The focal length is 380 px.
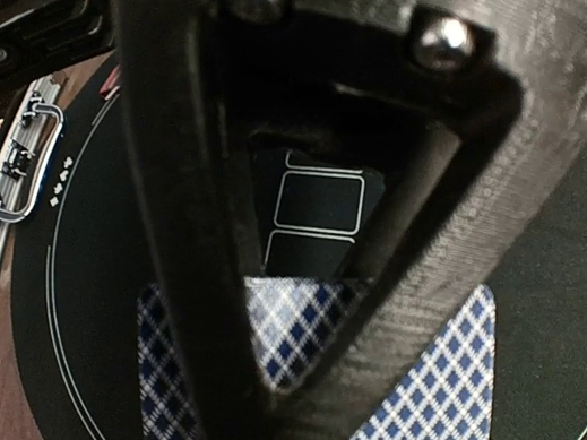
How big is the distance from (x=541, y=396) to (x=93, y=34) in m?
0.23

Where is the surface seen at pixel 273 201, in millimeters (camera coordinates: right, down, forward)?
(-11, -10, 212)

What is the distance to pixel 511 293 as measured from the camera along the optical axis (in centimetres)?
16.7

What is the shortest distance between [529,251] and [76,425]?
28.7cm

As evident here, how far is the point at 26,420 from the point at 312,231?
245 millimetres

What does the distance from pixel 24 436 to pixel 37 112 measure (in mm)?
254

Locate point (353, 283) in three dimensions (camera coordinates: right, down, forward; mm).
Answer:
(10, 10, 60)

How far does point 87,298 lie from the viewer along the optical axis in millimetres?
219

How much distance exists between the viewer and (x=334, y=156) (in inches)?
3.53

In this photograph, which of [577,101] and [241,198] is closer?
[577,101]

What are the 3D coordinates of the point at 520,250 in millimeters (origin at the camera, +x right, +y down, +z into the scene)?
(117, 15, 172)

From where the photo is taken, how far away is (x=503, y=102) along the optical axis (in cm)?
3.8

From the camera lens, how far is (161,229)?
42 mm

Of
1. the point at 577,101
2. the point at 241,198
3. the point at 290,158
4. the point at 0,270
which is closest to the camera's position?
the point at 577,101

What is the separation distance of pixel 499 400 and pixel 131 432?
0.20 meters

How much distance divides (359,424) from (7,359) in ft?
0.98

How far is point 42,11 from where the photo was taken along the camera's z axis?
67 millimetres

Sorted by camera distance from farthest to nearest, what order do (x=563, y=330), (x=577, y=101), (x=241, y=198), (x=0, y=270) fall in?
(x=0, y=270)
(x=563, y=330)
(x=241, y=198)
(x=577, y=101)

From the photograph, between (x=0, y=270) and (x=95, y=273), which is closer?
(x=95, y=273)

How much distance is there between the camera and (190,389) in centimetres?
4.7

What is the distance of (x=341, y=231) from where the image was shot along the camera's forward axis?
0.20 m

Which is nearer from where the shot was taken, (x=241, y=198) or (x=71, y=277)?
(x=241, y=198)

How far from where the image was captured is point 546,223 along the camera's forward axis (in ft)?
0.57
